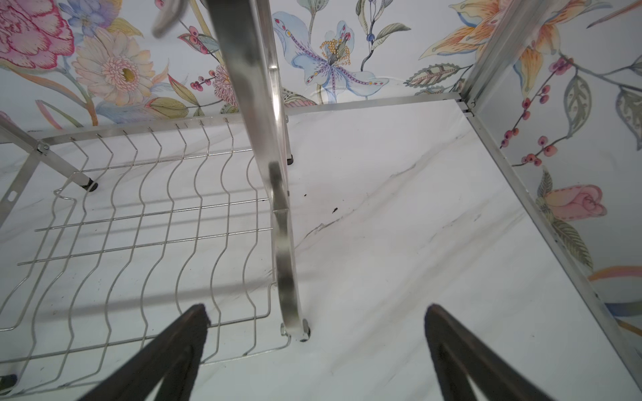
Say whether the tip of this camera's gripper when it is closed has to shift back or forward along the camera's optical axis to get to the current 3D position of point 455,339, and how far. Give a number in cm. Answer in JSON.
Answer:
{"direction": "back", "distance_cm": 1.9}

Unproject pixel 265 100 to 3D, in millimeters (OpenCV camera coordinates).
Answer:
(-20, -35, 94)

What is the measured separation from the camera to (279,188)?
136mm

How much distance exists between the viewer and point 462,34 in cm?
38.9

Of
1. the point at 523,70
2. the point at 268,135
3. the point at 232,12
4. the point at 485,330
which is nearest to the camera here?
the point at 232,12

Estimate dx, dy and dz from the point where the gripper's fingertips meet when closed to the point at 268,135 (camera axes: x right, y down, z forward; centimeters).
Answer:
(-2.0, -7.5, 1.2)

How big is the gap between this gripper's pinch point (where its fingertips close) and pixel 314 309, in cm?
18.2

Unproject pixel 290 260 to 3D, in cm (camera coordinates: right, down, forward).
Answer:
(-1.4, 4.1, 14.1)

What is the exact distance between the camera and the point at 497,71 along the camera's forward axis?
0.407 meters

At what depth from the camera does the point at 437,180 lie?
13.42 inches

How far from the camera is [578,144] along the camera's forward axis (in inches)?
12.15

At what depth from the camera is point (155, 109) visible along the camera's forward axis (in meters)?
0.438

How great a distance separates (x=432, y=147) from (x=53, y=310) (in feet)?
1.817

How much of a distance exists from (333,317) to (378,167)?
0.702 feet

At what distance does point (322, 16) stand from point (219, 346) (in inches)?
17.56

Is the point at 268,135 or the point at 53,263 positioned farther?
the point at 53,263

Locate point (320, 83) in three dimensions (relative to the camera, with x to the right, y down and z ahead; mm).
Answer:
(15, -197, 443)

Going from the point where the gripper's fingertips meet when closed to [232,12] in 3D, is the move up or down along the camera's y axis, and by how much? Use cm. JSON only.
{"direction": "up", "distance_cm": 10.2}

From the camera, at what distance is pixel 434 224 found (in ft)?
1.004

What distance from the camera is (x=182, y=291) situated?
0.270m

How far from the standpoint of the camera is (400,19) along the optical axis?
0.366 meters

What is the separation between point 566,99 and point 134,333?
2.052 feet

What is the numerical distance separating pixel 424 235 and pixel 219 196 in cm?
29.2

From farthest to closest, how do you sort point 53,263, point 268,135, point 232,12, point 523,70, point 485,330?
point 523,70 > point 53,263 > point 485,330 > point 268,135 > point 232,12

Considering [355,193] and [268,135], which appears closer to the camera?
[268,135]

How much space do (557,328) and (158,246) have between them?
47.8 centimetres
